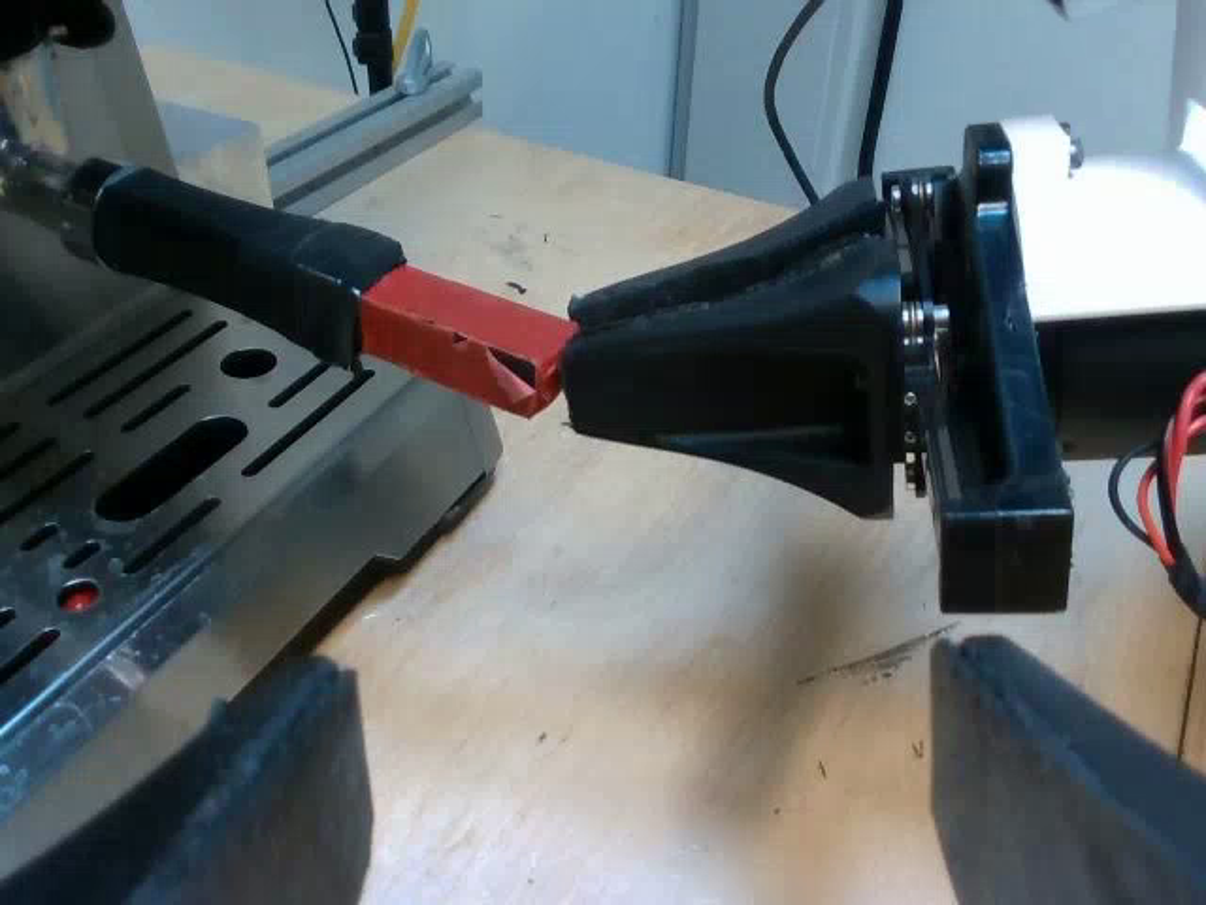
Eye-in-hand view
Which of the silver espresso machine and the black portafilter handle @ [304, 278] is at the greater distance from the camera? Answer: silver espresso machine
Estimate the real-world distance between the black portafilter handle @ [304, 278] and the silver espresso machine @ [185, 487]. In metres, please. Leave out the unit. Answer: 0.114
